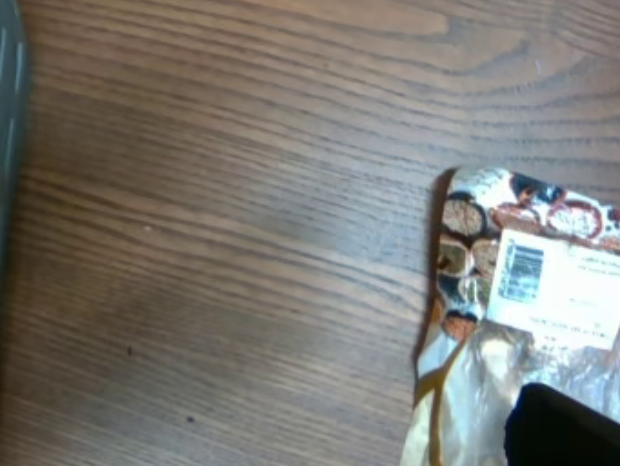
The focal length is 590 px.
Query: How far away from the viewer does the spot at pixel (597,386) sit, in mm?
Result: 269 millimetres
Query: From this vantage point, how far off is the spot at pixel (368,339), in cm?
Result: 29.8 centimetres
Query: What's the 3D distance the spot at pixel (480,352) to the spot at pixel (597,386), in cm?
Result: 4.6 centimetres
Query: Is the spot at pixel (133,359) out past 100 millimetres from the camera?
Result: yes
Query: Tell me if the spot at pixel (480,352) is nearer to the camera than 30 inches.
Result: yes
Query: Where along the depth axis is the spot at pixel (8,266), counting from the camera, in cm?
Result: 28.0 centimetres
